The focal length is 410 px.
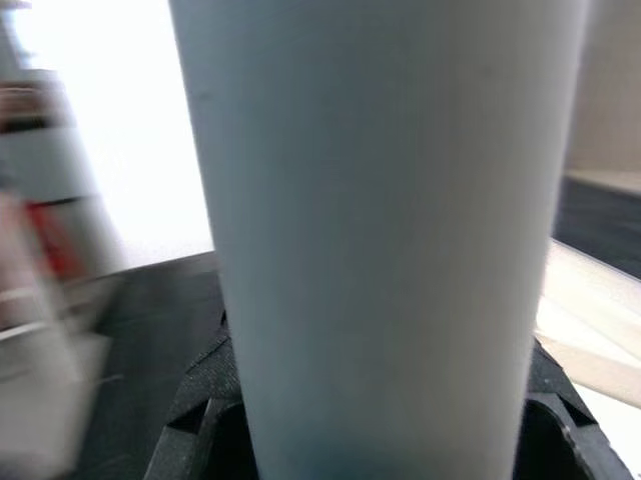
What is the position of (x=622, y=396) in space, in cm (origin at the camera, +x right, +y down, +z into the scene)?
(18.8, 10.1, 25.3)

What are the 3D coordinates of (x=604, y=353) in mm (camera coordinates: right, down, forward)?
(204, 85, 291)

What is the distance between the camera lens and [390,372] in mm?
58

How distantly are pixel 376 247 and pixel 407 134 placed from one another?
14mm

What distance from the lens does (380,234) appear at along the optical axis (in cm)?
5.1

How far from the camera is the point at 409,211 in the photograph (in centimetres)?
4.9

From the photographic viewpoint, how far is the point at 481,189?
49 millimetres

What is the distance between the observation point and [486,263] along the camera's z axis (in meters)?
0.052

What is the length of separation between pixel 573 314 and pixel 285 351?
0.353m

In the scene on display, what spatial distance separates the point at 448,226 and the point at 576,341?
320mm

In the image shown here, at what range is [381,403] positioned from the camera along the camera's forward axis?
6.1cm

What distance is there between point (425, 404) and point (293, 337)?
0.022m

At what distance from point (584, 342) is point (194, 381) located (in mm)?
324

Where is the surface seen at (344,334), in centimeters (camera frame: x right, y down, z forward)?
(0.3, 1.4, 5.6)

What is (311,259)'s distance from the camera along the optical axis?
0.175 ft

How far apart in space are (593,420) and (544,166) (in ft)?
0.149

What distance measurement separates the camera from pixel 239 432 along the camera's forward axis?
63 mm

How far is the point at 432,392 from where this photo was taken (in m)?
0.059
